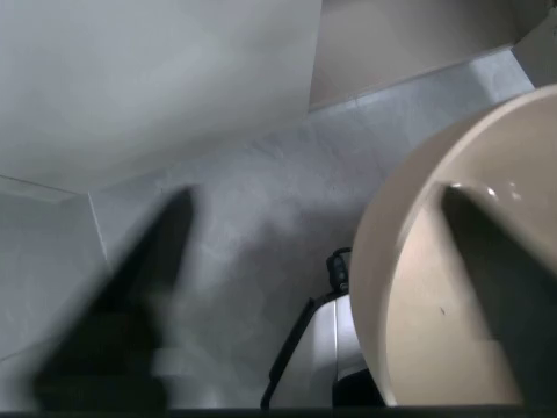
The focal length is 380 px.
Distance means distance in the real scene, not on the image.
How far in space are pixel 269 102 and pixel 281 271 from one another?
34.0cm

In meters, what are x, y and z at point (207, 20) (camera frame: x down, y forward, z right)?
(-0.141, 0.286, -0.053)

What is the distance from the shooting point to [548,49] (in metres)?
0.560

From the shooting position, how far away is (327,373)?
0.472 metres

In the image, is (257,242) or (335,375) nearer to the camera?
(335,375)

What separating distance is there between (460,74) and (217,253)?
59.9 cm

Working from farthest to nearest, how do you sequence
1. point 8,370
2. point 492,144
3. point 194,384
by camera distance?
point 194,384, point 8,370, point 492,144

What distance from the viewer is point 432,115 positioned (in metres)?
0.744

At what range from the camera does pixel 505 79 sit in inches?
29.27

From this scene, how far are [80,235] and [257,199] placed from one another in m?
0.318

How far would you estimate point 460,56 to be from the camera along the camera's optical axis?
61.7 cm

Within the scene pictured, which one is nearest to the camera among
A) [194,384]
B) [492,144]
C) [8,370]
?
[492,144]

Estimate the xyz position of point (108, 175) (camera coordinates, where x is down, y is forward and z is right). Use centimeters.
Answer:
(-4.9, 57.5, -25.4)

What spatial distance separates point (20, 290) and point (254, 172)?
419 mm

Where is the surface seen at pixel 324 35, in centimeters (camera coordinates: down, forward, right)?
(-28.4, 61.8, 7.5)

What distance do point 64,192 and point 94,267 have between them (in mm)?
158

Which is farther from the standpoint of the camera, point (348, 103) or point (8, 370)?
point (348, 103)

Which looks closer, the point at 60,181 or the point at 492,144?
the point at 492,144

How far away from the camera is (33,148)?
1.324ft

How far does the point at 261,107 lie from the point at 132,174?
244mm

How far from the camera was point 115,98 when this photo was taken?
0.357 meters

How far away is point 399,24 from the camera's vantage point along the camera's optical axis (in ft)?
2.036

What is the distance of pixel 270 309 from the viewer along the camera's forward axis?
2.361 ft
